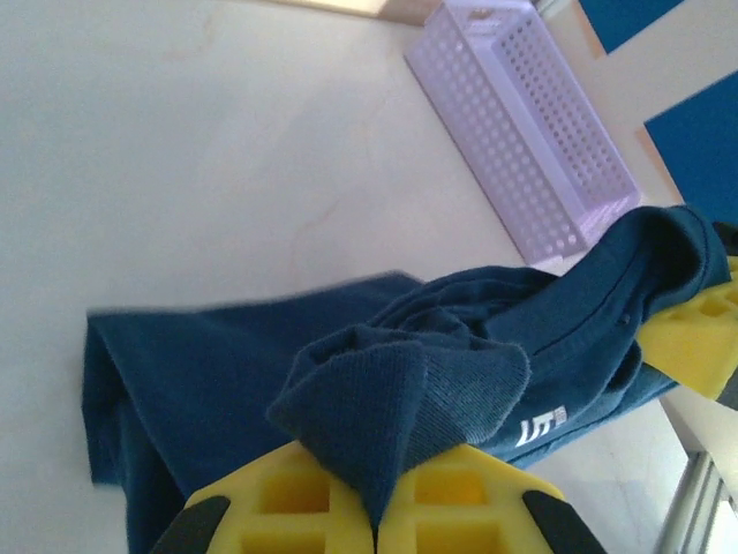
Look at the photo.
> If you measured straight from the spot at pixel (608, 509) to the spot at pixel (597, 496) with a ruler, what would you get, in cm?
1.9
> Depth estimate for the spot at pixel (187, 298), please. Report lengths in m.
0.296
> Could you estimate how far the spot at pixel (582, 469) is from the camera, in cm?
48.7
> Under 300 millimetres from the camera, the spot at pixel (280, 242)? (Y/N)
N
